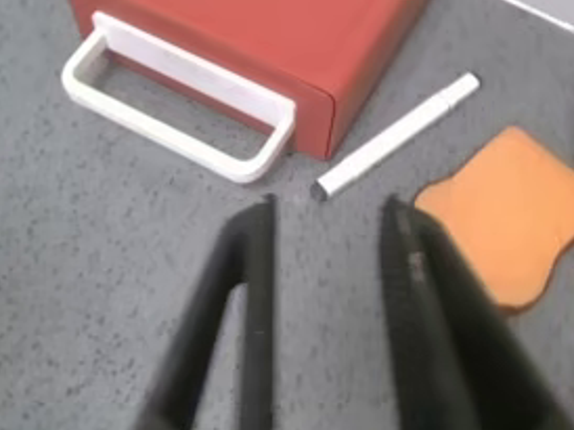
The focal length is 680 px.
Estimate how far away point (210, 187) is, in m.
0.452
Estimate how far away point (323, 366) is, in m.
0.405
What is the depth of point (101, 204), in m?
0.446
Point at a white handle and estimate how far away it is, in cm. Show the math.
Location: (120, 36)
Opposite edges: (157, 141), (200, 56)
Apparent size = √((200 − 157)² + (141 − 56)²) = 95 px
True size ≈ 6.0 cm
Distance = focal length × true size / apparent size = 680 × 6.0 / 95 = 42.9 cm
